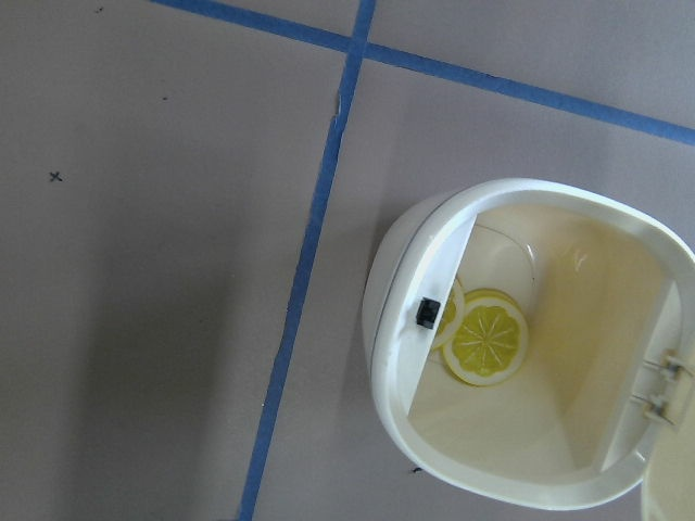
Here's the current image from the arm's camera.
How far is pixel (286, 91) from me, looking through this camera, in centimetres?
Roughly 31.6 cm
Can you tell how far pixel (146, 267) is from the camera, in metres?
Roughly 0.324 m
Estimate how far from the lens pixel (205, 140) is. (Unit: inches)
Roughly 12.5 in
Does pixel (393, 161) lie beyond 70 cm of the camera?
No
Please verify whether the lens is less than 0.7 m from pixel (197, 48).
Yes
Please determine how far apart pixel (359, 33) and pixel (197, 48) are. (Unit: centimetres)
Roughly 10.2 cm
